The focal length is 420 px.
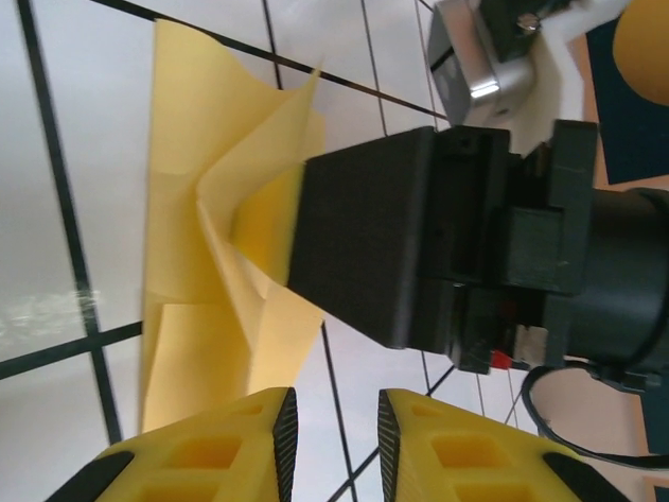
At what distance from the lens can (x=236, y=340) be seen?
15.3 centimetres

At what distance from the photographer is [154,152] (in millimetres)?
134

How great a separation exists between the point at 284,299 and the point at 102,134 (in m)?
0.090

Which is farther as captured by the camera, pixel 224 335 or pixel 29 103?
pixel 224 335

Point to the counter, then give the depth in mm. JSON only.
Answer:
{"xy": [58, 209], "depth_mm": 109}

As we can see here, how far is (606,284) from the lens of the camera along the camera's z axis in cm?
10.9

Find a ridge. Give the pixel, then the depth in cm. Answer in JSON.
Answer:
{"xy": [223, 253], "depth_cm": 14.8}

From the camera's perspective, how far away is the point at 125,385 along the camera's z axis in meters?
0.118

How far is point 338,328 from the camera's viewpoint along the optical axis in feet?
0.674

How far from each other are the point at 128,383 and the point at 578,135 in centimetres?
13.5

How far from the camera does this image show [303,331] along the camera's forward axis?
0.184 metres

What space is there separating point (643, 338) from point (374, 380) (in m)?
0.138

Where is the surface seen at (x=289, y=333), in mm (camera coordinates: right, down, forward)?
(-19, 35, 176)

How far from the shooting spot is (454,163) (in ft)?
0.377

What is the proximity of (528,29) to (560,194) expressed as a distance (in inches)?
2.69

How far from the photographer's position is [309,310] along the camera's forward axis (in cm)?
18.8

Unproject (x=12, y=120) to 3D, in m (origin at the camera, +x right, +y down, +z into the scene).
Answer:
(-0.080, -0.033, 0.103)

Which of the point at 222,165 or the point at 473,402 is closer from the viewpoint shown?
the point at 222,165
